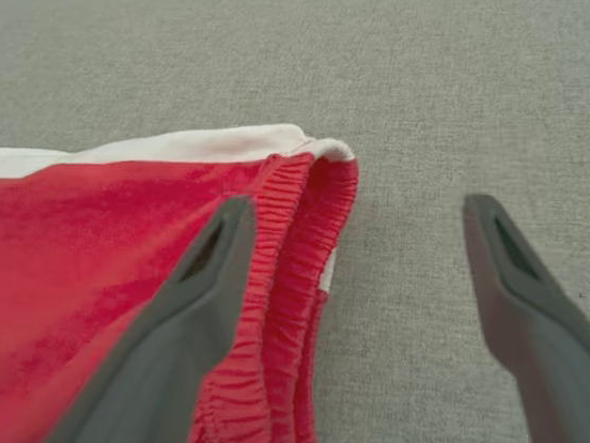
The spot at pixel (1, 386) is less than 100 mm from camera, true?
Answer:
no
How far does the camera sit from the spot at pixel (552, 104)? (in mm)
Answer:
The spot at pixel (552, 104) sits about 235 mm away.
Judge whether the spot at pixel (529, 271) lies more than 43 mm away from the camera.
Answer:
yes
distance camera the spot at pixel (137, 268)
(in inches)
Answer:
The spot at pixel (137, 268) sits about 8.3 in away.
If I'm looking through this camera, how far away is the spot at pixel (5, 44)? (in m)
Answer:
0.376 m from the camera.
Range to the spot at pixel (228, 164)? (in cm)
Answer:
It's roughly 21.1 cm from the lens.
